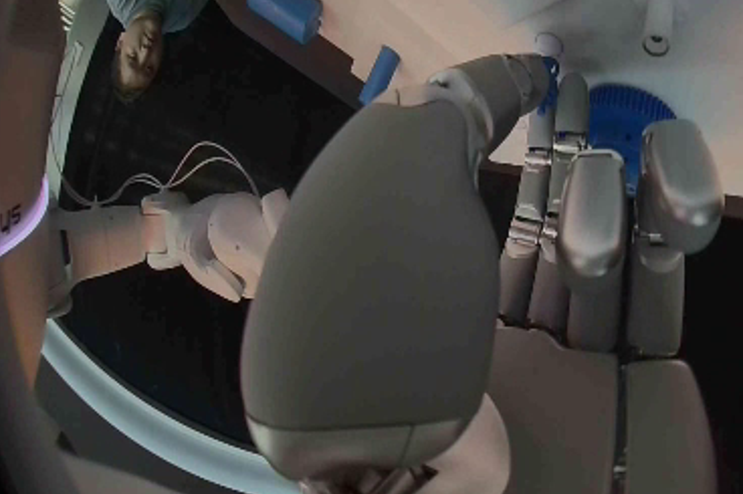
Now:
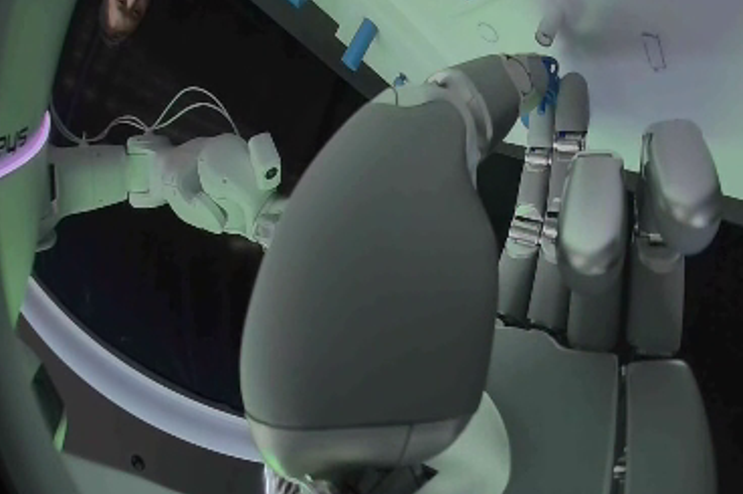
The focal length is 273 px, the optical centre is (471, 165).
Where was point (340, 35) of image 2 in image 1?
[355, 70]
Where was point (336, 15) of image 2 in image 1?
[349, 48]
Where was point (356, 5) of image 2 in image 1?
[371, 31]
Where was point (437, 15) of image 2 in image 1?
[478, 30]
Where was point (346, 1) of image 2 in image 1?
[359, 28]
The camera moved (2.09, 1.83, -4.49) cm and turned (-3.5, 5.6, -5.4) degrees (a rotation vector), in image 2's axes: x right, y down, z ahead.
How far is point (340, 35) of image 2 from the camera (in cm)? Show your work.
Same point in image 1: (355, 70)
Lens distortion: too large to triangulate
Depth ≈ 29.7 cm
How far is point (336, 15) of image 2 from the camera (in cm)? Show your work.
Same point in image 1: (349, 48)
Lens distortion: too large to triangulate
Depth ≈ 27.9 cm
